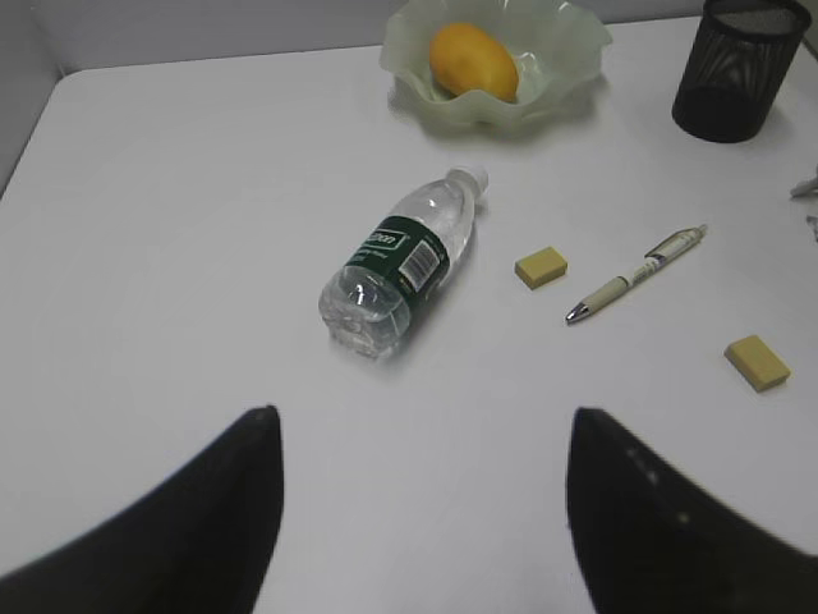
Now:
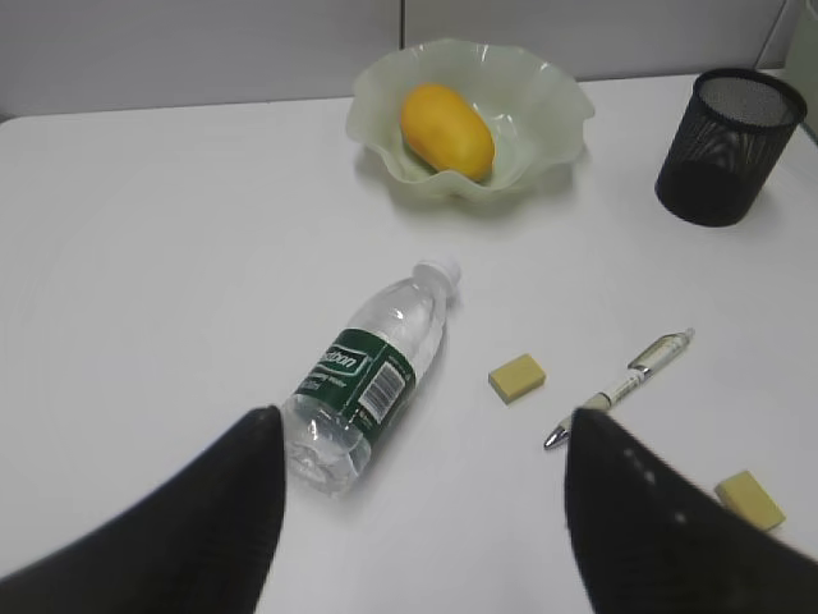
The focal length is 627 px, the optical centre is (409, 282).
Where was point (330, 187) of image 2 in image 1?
[366, 119]
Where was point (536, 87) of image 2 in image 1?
[557, 24]
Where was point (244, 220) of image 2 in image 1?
[289, 148]
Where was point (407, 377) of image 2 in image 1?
[441, 257]
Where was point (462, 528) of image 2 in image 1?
[492, 384]
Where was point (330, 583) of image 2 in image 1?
[376, 426]
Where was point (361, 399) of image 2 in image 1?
[401, 268]
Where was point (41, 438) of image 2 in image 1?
[119, 319]
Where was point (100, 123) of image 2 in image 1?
[155, 72]
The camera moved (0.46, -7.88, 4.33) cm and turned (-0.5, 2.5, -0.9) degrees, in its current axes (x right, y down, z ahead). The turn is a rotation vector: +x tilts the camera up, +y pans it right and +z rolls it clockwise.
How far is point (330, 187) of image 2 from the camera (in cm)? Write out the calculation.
Match in image 1: (366, 119)
Lens distortion: small
Corrected for the turn = (366, 119) rotated by (0.5, -2.5, 0.9) degrees = (341, 112)
Parallax in y = 112 - 187 = -75 px
Pixels from centre = 112 - 282 = -170 px
Depth = (focal length * move down - pixels from centre * move ahead) / parallax = (627 * (-7.88) - (-170) * 4.33) / (-75) = (-4940.76 - (-736.1)) / (-75) = -4204.66 / (-75) = 56.1 cm
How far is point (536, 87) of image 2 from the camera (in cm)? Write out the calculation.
Match in image 1: (557, 24)
Lens distortion: small
Corrected for the turn = (557, 24) rotated by (0.5, -2.5, 0.9) degrees = (533, 22)
Parallax in y = 22 - 87 = -65 px
Pixels from centre = 22 - 282 = -260 px
Depth = (focal length * move down - pixels from centre * move ahead) / parallax = (627 * (-7.88) - (-260) * 4.33) / (-65) = (-4940.76 - (-1125.8)) / (-65) = -3814.96 / (-65) = 58.7 cm
